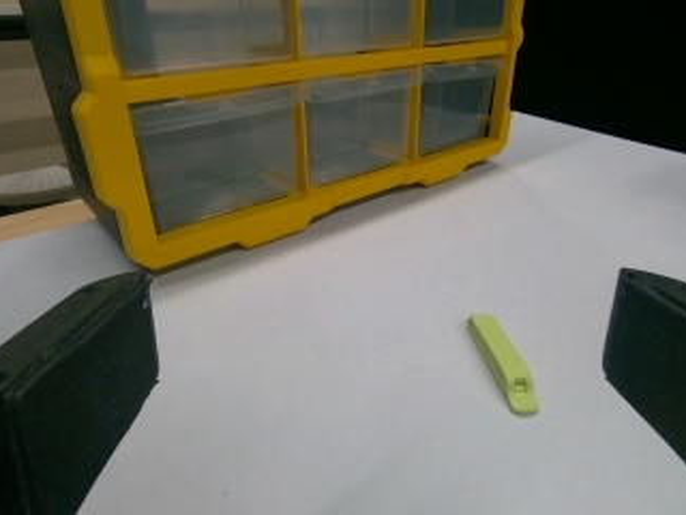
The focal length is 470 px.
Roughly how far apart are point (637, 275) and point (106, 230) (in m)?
0.35

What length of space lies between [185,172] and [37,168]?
1.23 m

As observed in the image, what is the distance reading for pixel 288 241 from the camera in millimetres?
348

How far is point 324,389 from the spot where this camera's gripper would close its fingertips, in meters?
0.13

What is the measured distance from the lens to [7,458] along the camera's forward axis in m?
0.05

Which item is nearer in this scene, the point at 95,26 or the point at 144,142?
the point at 95,26

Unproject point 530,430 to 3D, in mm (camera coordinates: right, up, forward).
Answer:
(86, -79, 215)

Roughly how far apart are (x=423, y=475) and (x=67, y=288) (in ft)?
0.78

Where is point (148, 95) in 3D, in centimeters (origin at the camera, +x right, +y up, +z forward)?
(-10.8, 9.0, 25.6)

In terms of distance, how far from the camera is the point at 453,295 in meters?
0.30

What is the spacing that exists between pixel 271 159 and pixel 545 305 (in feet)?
0.68

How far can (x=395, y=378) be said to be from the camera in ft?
0.78

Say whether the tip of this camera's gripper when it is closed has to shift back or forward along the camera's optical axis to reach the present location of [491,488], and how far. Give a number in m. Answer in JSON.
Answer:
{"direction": "forward", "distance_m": 0.076}

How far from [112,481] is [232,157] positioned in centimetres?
20.4

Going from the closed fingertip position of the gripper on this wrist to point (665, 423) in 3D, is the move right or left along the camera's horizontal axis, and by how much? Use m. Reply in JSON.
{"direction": "right", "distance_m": 0.047}

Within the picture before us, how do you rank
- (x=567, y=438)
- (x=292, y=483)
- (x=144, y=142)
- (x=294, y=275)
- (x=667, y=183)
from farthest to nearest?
(x=667, y=183)
(x=294, y=275)
(x=144, y=142)
(x=567, y=438)
(x=292, y=483)

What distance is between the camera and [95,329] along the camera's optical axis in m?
0.07

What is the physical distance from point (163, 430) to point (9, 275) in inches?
7.10

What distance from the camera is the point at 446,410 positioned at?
0.727ft

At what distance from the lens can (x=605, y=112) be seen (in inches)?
35.34

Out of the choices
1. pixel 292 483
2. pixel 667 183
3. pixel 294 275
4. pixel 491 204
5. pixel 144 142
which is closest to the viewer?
pixel 292 483

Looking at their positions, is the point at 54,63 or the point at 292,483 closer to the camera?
the point at 292,483

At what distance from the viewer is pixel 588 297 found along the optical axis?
30.5 cm

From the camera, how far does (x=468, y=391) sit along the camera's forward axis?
23.2 centimetres

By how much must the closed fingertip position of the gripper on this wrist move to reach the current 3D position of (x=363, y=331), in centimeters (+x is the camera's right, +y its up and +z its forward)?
(0.5, -3.5, 15.3)

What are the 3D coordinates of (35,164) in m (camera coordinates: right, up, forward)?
(-0.846, 0.257, 1.249)

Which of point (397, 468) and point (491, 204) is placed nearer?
point (397, 468)
